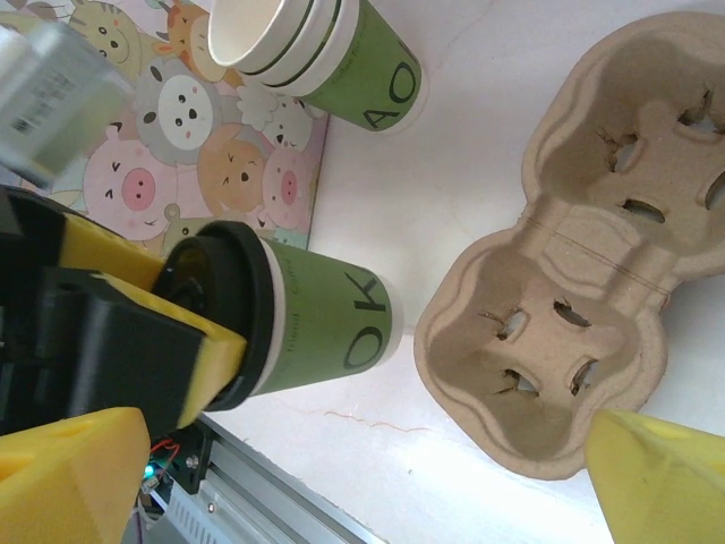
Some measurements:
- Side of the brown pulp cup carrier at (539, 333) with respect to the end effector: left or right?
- right
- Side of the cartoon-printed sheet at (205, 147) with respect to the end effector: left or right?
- left
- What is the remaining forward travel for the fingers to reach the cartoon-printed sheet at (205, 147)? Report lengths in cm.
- 24.8 cm
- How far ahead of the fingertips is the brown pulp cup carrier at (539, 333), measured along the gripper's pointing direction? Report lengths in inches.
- 5.4 in
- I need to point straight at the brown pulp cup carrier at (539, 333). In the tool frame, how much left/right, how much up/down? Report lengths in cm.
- 9.7 cm to the right, 6.9 cm down
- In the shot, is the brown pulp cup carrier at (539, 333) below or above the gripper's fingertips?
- above
